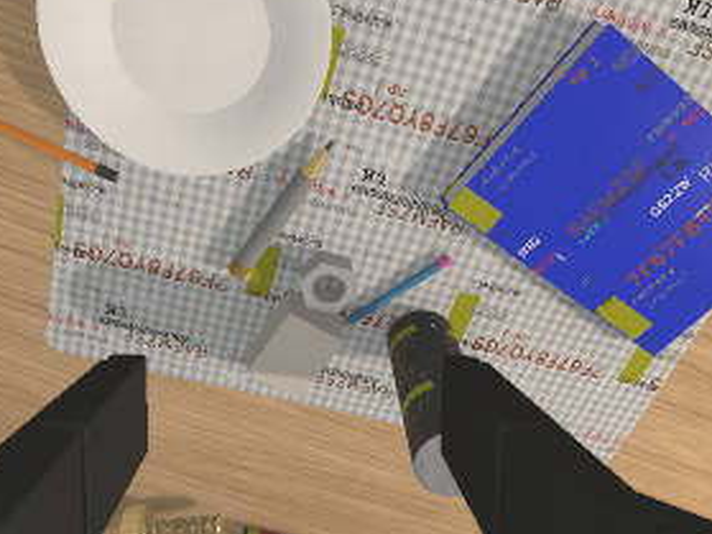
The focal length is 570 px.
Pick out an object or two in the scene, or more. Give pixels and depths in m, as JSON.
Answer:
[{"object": "box", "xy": [294, 346], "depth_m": 0.419}, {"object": "nut", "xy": [327, 295], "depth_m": 0.431}, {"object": "plate", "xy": [185, 21], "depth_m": 0.332}, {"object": "book", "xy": [626, 192], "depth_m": 0.398}, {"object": "can", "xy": [422, 392], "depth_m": 0.375}, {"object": "pencil", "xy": [399, 289], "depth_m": 0.435}]

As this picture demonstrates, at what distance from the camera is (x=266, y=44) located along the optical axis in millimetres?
344

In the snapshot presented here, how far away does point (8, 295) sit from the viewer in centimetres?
41.8

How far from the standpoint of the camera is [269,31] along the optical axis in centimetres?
34.0

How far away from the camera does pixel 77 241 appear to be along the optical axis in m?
0.401

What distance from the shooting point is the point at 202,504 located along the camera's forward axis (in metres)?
0.543

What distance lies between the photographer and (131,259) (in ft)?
1.352

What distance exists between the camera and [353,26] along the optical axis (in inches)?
13.68

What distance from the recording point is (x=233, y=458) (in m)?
0.517
